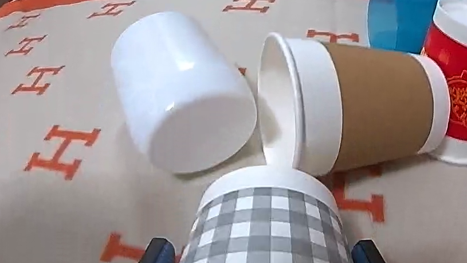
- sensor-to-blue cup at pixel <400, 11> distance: 7.9 inches.
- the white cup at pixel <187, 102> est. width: 2.4 inches.
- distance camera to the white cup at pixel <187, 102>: 5.9 inches.
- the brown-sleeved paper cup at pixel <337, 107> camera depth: 5.2 inches.
